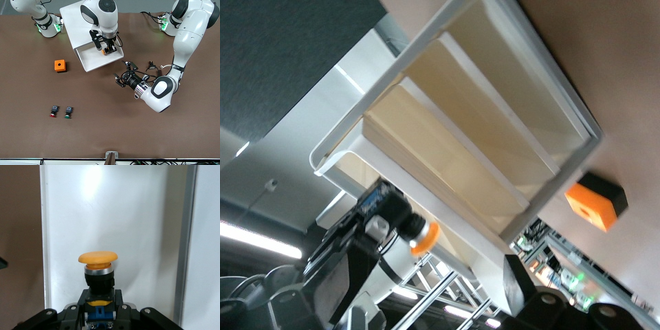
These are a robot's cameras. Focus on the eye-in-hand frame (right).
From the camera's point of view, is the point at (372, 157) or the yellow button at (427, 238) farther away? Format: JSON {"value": "yellow button at (427, 238)"}
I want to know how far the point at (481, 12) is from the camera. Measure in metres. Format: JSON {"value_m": 0.310}
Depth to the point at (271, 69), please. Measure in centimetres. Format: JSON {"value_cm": 226.4}
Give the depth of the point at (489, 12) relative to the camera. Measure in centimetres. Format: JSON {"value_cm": 31.2}
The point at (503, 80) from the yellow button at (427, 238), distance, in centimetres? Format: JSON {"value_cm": 22.3}
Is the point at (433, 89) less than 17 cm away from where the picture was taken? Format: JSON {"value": false}
